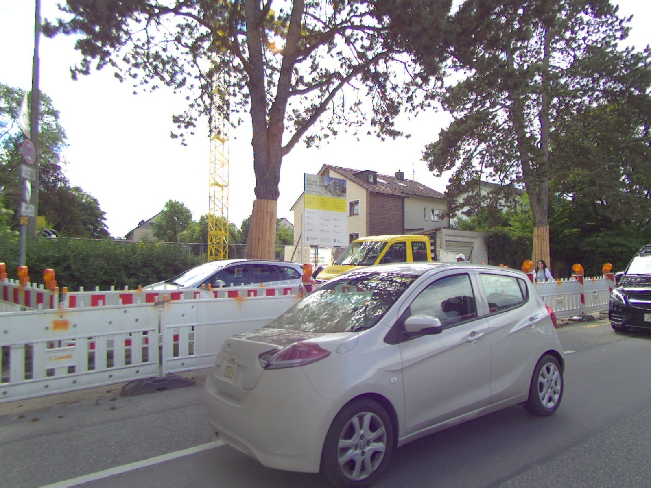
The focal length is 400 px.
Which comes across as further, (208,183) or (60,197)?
(60,197)

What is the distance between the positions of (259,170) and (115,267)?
15.8 feet

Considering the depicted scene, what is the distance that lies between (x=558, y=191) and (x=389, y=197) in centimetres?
1243

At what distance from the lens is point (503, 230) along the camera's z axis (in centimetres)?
2582

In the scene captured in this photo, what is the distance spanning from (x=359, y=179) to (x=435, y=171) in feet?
38.2

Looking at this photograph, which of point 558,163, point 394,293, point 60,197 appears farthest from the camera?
point 60,197

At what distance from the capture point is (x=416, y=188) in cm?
4062

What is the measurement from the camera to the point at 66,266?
8.85 metres

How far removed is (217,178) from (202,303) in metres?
39.9

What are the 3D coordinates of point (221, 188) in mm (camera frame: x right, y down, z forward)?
(-11399, -5870, 43289)

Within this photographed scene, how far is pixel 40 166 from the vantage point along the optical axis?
72.8 m

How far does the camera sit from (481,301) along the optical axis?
370cm

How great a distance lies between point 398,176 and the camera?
4414cm

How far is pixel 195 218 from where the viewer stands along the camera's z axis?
194 ft

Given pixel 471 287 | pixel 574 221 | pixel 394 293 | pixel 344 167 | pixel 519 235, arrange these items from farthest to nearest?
1. pixel 344 167
2. pixel 574 221
3. pixel 519 235
4. pixel 394 293
5. pixel 471 287

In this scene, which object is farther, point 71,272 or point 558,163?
point 558,163

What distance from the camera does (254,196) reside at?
39.6 feet

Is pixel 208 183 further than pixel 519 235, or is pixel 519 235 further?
pixel 208 183

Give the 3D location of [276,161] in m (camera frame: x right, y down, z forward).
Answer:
(-1.53, -2.43, 12.25)

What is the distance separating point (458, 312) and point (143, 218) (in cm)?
7695

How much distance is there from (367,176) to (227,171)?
1571 cm

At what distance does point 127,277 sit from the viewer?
30.9ft

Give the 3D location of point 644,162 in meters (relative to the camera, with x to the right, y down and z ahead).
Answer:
(14.85, -3.67, 19.55)
